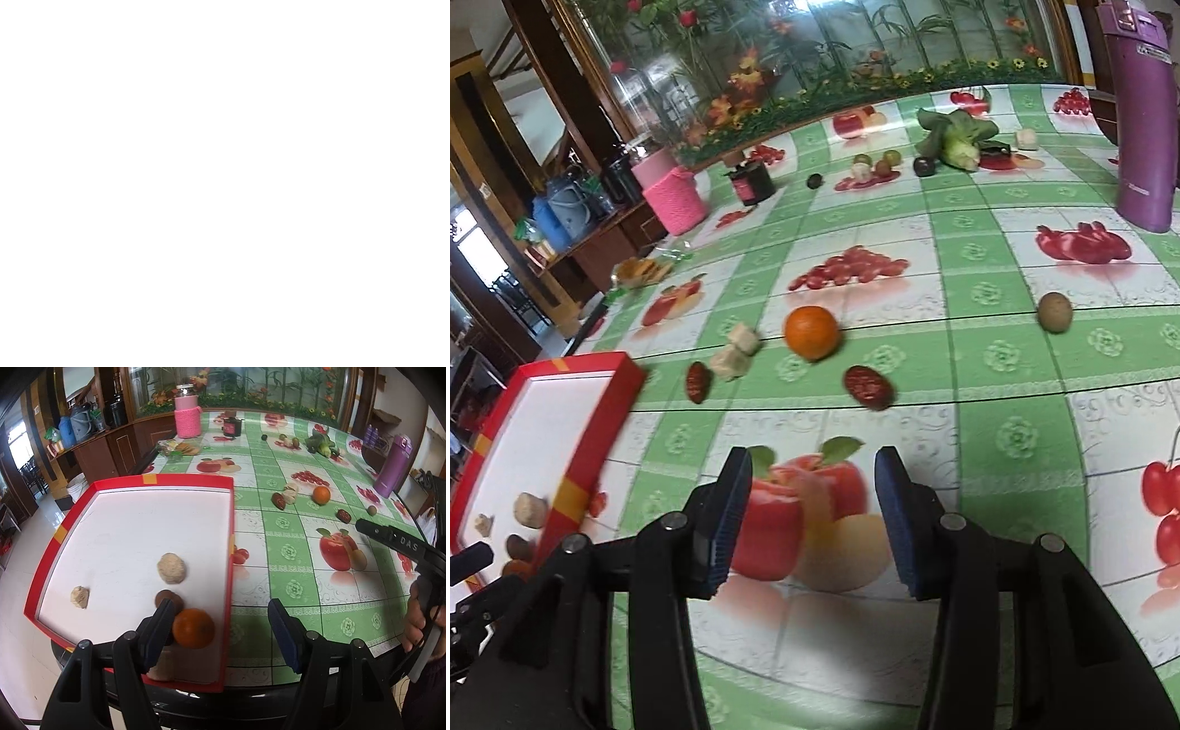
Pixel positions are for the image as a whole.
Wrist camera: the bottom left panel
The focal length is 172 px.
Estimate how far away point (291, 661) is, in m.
0.07
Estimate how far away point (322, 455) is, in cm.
40.7
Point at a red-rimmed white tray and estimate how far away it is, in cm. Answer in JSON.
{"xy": [195, 480], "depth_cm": 24.5}
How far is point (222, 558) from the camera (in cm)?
19.0
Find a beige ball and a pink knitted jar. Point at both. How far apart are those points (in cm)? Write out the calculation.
Beige ball: at (171, 568), depth: about 15.6 cm
Pink knitted jar: at (187, 412), depth: about 35.9 cm
Gap in the image plane: about 42.7 cm
Depth gap = 35.9 - 15.6 = 20.3 cm
Total distance = sqrt(gap in the image plane^2 + depth gap^2) = sqrt(42.7^2 + 20.3^2) = 47.3 cm
